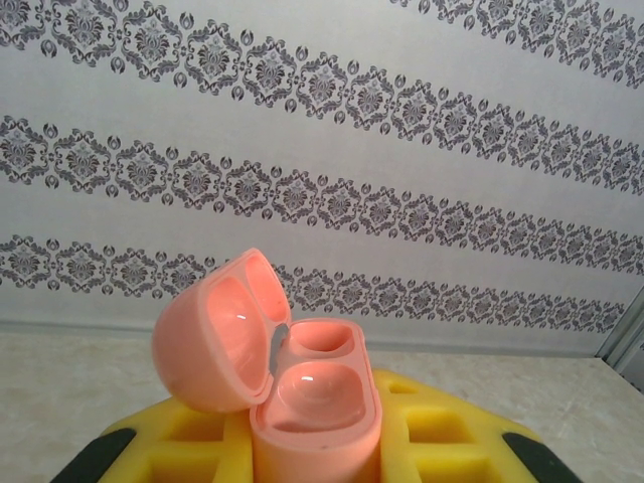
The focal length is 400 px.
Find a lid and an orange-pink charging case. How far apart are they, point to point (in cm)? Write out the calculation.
Lid: at (213, 332), depth ≈ 5.7 cm
Orange-pink charging case: at (316, 417), depth ≈ 6.7 cm
Gap in the image plane ≈ 2.2 cm
Depth gap = 6.7 − 5.7 = 1.0 cm
Total distance = √(gap in the image plane² + depth gap²) = √(2.2² + 1.0²) = 2.4 cm
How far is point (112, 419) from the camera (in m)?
0.389
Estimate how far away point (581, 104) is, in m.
0.525
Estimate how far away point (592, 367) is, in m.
0.706
